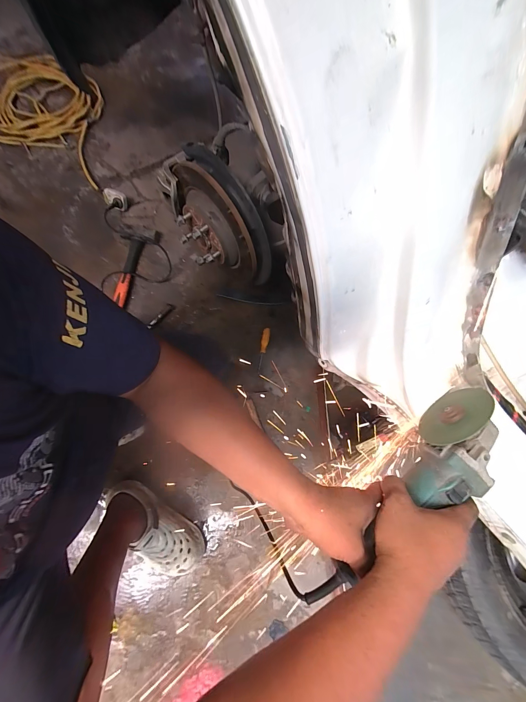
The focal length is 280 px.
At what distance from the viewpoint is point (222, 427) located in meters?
0.33

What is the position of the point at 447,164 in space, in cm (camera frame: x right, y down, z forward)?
(14.9, -15.1, 22.5)

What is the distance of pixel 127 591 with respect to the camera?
73.1cm

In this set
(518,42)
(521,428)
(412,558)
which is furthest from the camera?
(521,428)

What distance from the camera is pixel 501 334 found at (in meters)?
0.43

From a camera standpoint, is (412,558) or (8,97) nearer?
(412,558)

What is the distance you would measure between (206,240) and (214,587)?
0.89 meters

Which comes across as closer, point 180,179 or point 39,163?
point 180,179

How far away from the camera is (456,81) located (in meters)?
0.20

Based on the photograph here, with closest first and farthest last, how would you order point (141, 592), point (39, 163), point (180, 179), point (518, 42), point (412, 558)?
1. point (518, 42)
2. point (412, 558)
3. point (180, 179)
4. point (141, 592)
5. point (39, 163)

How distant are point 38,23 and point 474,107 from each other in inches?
29.27

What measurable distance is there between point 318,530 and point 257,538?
57.4 cm

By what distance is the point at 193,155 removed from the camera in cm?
54.9

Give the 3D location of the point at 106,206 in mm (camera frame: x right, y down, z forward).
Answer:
(-539, -497, 955)

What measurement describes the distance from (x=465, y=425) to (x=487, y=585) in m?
0.61

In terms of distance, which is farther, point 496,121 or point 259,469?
point 259,469

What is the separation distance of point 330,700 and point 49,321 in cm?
35.6

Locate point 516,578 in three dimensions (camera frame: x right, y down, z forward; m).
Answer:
(0.623, 0.561, 0.684)

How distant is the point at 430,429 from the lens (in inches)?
14.30

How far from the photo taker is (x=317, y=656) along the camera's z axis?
23.1 cm

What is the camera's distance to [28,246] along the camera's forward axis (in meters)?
0.23

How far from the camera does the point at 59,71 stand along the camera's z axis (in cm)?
97.1

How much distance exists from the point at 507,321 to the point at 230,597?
88.8 centimetres
